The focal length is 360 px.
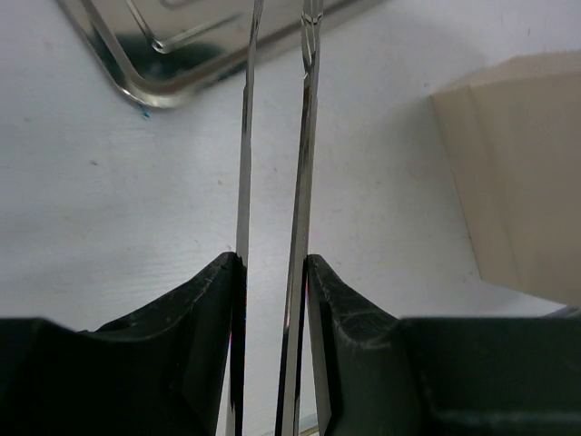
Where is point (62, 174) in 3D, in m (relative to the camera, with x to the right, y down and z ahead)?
(-0.155, -0.033, 0.247)

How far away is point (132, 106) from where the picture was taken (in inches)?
10.37

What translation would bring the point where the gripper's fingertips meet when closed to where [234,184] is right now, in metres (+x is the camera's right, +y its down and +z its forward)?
(-0.037, -0.048, 0.157)

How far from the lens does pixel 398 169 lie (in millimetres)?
393

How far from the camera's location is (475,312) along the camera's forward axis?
48.3 cm

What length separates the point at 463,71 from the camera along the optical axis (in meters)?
0.429

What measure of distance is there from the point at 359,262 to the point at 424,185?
4.90 inches

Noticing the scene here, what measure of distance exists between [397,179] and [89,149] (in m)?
0.300

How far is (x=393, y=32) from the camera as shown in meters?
0.373

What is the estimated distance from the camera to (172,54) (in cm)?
27.2

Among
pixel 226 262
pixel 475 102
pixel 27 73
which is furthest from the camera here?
pixel 475 102

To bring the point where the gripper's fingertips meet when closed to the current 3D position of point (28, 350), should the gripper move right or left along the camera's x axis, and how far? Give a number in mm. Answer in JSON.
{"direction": "left", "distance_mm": 21}

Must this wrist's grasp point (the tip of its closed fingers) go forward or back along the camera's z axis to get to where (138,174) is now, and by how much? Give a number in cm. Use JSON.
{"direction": "forward", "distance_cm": 12.1}

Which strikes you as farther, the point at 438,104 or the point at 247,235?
the point at 438,104

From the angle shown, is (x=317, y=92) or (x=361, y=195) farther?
(x=361, y=195)

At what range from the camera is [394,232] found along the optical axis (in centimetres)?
39.9

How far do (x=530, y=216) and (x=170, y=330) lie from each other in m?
0.387

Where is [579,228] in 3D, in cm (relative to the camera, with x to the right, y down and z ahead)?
(25.6, 0.6, 30.5)

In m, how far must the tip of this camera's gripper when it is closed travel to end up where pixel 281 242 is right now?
0.184

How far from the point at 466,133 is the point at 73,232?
38.4 cm

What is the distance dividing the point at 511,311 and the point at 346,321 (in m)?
0.561

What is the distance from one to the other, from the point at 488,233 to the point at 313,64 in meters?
0.287

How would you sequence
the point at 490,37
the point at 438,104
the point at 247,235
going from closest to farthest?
1. the point at 247,235
2. the point at 438,104
3. the point at 490,37

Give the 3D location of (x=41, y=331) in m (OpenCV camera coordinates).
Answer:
(-0.026, 0.012, 0.038)

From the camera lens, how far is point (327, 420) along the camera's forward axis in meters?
0.085

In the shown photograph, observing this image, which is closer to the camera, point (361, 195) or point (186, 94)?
point (186, 94)

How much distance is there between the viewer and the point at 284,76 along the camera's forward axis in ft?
1.047
